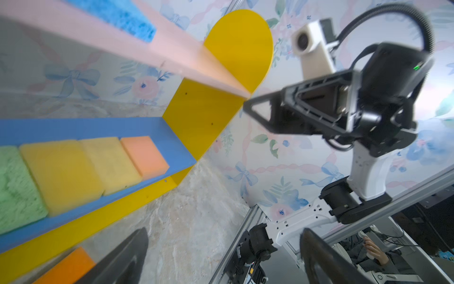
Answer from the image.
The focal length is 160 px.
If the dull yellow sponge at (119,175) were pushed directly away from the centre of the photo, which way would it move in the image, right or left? left
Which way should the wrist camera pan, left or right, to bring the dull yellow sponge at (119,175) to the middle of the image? left
